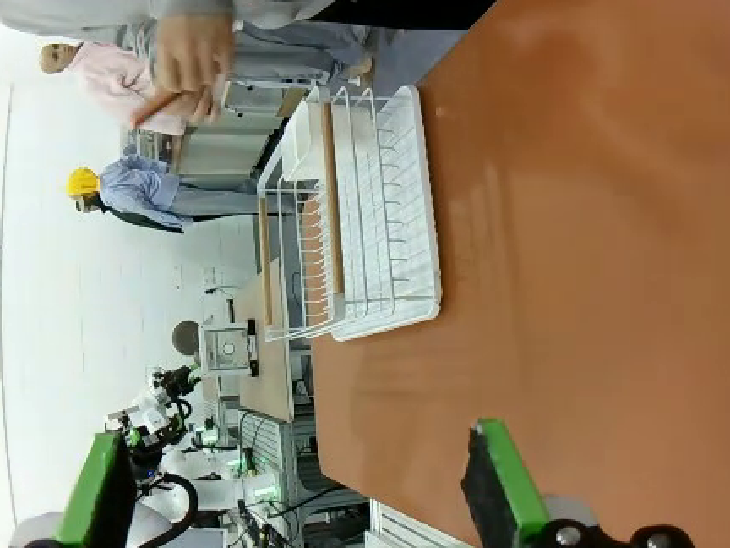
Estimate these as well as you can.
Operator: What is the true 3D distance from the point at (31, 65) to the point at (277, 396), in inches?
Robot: approx 121.1 in
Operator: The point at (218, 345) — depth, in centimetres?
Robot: 267.5 cm or so.
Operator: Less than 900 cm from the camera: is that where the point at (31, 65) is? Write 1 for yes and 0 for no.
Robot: 1
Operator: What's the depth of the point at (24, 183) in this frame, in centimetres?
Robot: It's about 357.9 cm away.
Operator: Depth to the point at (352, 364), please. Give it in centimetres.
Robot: It's 108.6 cm away.
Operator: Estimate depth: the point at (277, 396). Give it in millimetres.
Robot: Somewhere near 2192 mm.
